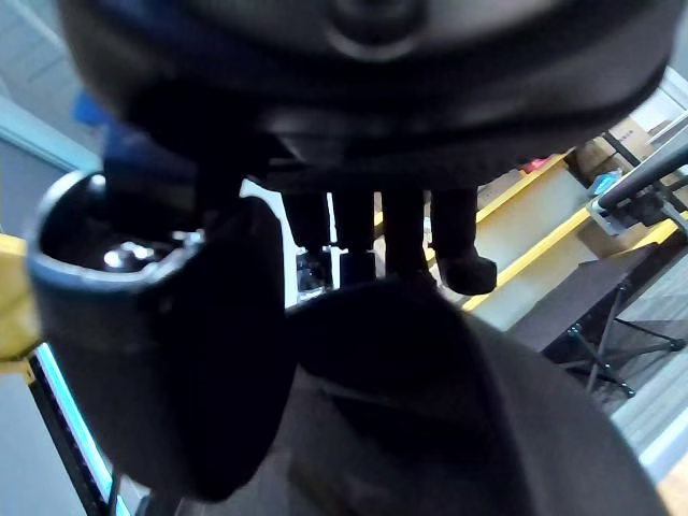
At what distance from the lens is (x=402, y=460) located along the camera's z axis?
0.078m

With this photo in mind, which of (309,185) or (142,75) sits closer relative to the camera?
(142,75)

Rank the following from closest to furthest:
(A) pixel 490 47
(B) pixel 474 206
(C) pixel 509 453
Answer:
(A) pixel 490 47
(C) pixel 509 453
(B) pixel 474 206

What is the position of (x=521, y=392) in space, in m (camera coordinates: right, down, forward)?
(0.037, 0.027, 0.071)

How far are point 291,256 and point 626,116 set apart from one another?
0.111 metres

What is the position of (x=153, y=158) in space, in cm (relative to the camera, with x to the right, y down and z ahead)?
(-3.1, -1.7, 5.0)

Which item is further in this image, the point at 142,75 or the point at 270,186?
the point at 270,186

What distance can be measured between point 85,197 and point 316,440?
0.220ft

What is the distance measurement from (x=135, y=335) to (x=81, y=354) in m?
0.010

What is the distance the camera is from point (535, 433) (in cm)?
6.6

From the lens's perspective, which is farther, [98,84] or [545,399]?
[545,399]

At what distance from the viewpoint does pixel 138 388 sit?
5.1 cm

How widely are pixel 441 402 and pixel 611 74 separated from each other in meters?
0.071

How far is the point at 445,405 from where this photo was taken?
0.253 feet

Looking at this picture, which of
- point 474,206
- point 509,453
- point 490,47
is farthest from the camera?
point 474,206

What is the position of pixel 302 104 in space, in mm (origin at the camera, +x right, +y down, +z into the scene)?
(-8, -25, 50)

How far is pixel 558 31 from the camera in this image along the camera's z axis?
1.67 inches

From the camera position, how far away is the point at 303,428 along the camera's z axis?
0.076m

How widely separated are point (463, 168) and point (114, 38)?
61 millimetres

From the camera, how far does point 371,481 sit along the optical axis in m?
0.077

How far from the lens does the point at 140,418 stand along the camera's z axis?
0.053 metres

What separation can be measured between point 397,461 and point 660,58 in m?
0.093

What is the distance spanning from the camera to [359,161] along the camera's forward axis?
64 mm
